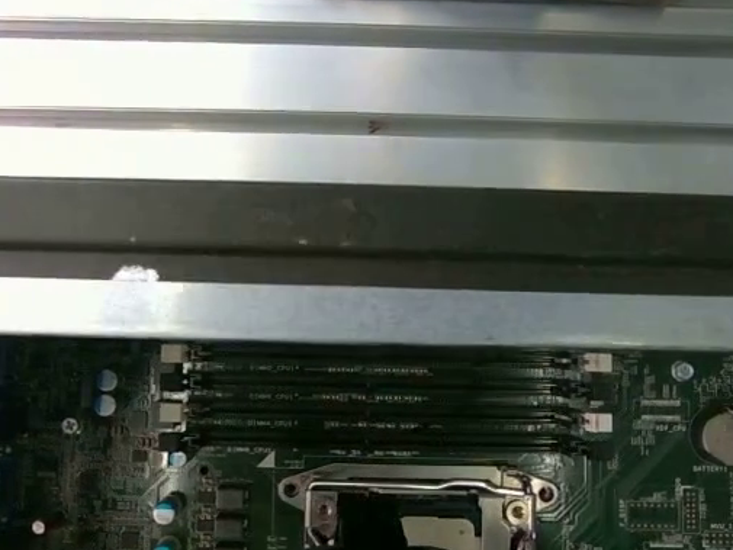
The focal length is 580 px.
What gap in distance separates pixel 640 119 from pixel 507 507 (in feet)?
0.57

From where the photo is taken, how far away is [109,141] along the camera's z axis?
241 millimetres

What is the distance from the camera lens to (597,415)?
0.20 m

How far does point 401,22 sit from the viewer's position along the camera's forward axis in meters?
0.26

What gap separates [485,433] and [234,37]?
195 mm

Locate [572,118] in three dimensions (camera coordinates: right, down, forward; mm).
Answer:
(89, -68, 258)

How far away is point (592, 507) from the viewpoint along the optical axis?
0.21 m

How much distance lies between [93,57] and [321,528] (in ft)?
0.71

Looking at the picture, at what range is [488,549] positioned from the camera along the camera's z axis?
203mm

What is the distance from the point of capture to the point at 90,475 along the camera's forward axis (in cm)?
20.3

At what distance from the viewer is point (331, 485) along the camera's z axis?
8.11 inches

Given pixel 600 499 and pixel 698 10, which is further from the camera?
pixel 698 10

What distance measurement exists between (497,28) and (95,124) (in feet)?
0.59

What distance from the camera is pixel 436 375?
0.21 meters

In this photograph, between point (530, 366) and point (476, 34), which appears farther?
point (476, 34)

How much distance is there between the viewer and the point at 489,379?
21.6 centimetres

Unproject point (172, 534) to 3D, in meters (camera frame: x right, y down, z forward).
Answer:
(-0.071, 0.095, 0.202)

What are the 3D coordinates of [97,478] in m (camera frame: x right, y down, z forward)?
(-0.099, 0.075, 0.203)

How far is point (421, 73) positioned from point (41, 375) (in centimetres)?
19.8

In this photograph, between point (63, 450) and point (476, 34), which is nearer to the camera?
point (63, 450)
